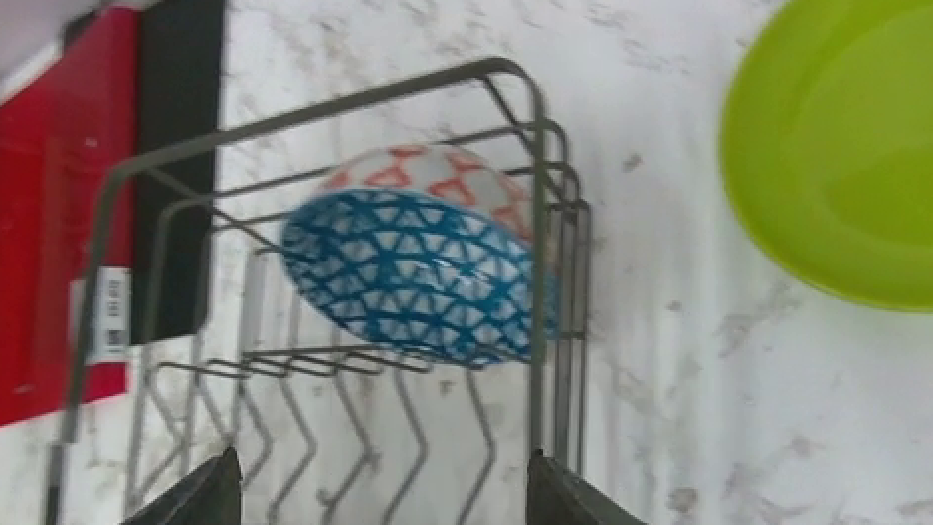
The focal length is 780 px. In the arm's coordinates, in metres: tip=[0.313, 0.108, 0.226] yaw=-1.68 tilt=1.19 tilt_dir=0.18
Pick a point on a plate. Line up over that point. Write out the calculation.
Plate: at (876, 154)
Going straight down, the gripper lands at: (688, 514)
Offset right in the picture ≈ 0.085 m
Offset up in the picture ≈ 0.133 m
Picture right, in the arm's axes = (cos(yaw), sin(yaw)) = (cos(-1.68), sin(-1.68)) = (-0.109, -0.994)
Picture up, in the arm's axes = (-sin(yaw), cos(yaw)) = (0.994, -0.109)
Move = offset right · picture right + offset up · picture up = 0.085 · (-0.109, -0.994) + 0.133 · (0.994, -0.109) = (0.123, -0.099) m
Target = tip + move = (0.313, 0.108) + (0.123, -0.099) = (0.436, 0.009) m
Distance to move = √(0.123² + (-0.099)²) = 0.158 m
Lined up already (within 0.02 m)? 0.158 ≥ 0.02, so no
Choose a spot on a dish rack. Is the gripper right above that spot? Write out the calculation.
Dish rack: at (384, 458)
Going straight down, the gripper lands at: (688, 514)
Offset right in the picture ≈ -0.153 m
Offset up in the picture ≈ 0.035 m
Picture right, in the arm's axes = (cos(yaw), sin(yaw)) = (cos(-1.68), sin(-1.68)) = (-0.109, -0.994)
Picture up, in the arm's axes = (-sin(yaw), cos(yaw)) = (0.994, -0.109)
Move = offset right · picture right + offset up · picture up = -0.153 · (-0.109, -0.994) + 0.035 · (0.994, -0.109) = (0.051, 0.148) m
Target = tip + move = (0.313, 0.108) + (0.051, 0.148) = (0.364, 0.256) m
Distance to move = √(0.051² + 0.148²) = 0.157 m
Lined up (within 0.02 m)? 0.157 ≥ 0.02, so no
